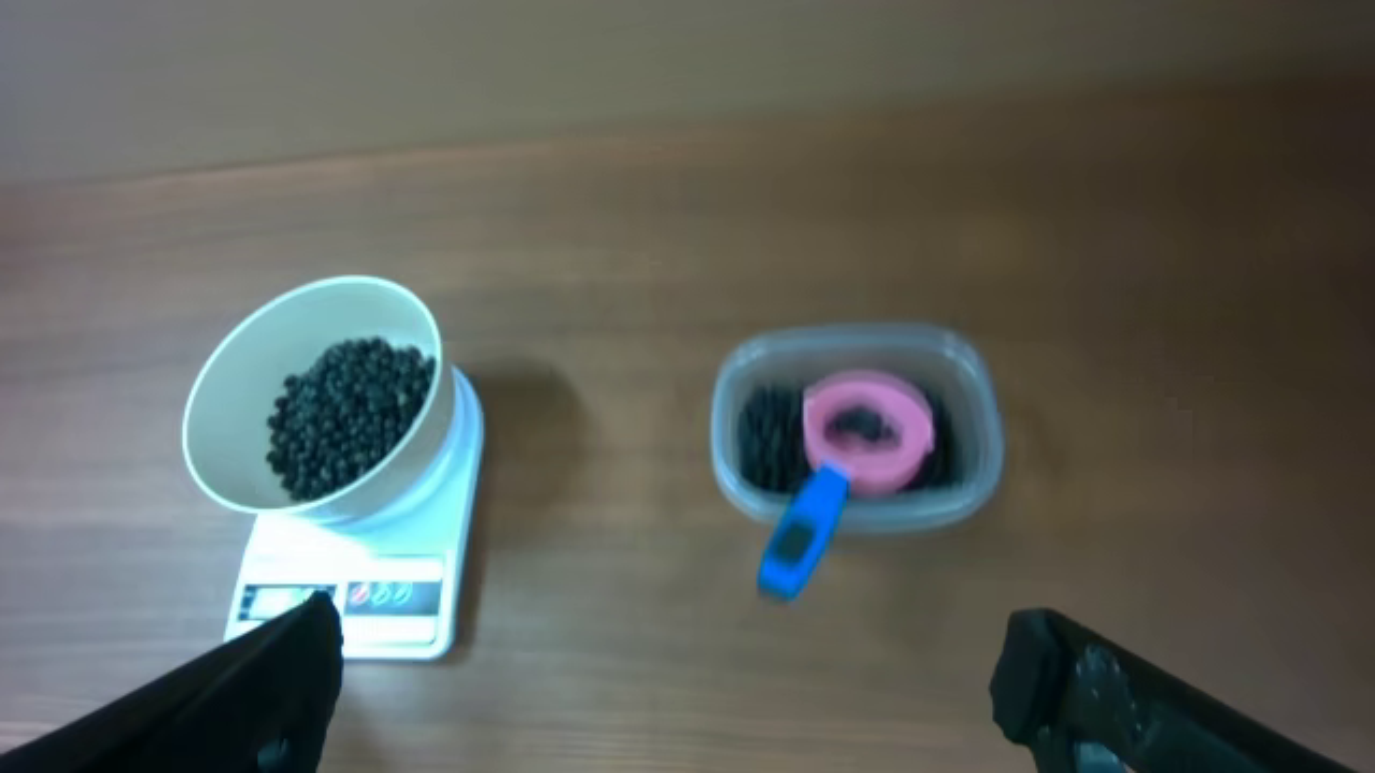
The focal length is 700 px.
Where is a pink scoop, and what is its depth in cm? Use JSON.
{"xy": [881, 469], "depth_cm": 38.8}
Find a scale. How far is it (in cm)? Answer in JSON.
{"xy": [383, 561], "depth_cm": 45.1}
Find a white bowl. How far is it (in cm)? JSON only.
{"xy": [336, 310], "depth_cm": 48.2}
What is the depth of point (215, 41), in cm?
59.5
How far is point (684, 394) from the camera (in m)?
0.51
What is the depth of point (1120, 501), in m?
0.43
